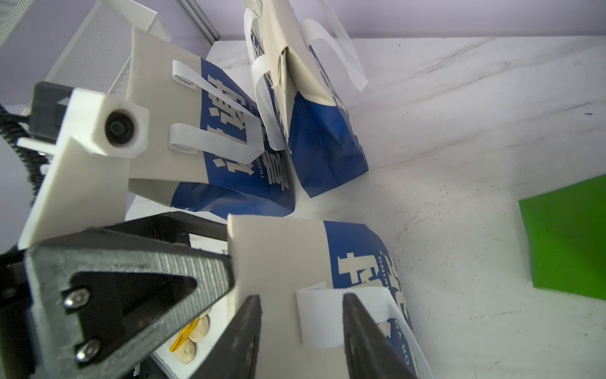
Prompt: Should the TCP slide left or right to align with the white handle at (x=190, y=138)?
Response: I'd say left.

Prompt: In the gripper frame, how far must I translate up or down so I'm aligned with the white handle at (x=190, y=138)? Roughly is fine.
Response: Just 3 centimetres up.

